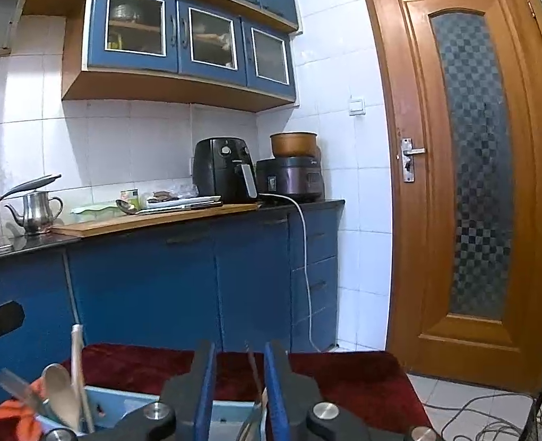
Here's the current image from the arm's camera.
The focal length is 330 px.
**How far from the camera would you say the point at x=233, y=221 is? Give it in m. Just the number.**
1.075

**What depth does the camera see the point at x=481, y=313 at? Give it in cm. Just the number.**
112.1

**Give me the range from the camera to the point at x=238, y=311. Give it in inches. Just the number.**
43.2

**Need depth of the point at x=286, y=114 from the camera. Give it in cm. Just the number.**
172.5

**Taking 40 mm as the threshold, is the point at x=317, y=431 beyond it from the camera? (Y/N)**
Y

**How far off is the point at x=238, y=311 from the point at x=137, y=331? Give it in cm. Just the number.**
38.9

